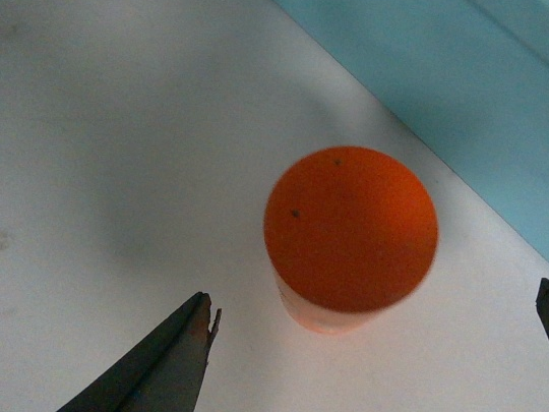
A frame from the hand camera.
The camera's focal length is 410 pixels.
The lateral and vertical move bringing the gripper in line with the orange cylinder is 1 mm to the left and 13 mm up.
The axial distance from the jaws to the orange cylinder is 11 mm.
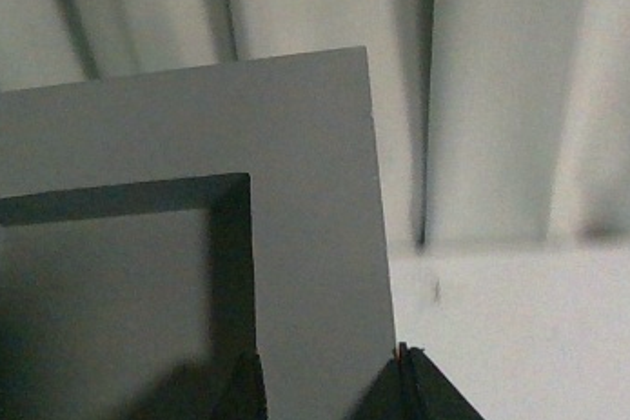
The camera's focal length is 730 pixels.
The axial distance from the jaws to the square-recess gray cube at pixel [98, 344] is 12 mm.
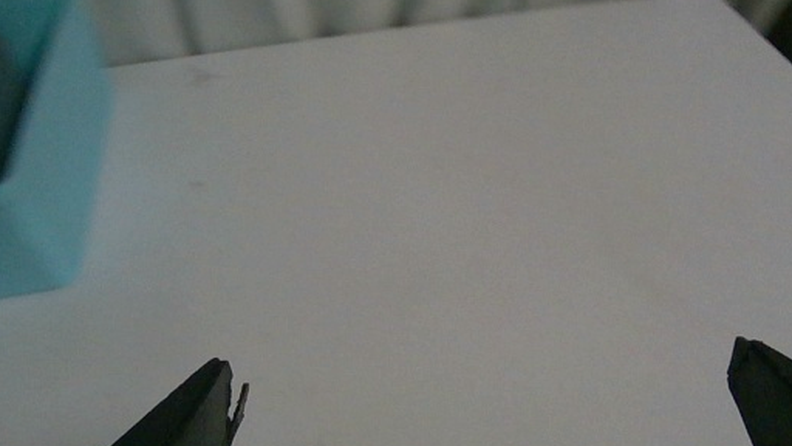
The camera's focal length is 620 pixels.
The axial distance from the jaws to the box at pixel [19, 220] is 237 mm.
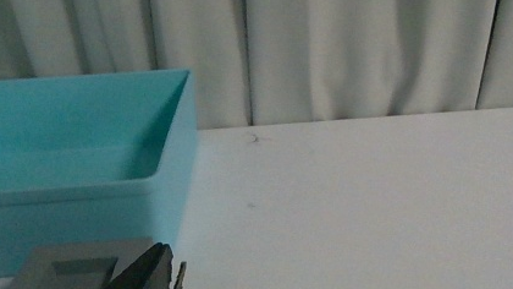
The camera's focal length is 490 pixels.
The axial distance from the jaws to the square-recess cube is 179 mm.
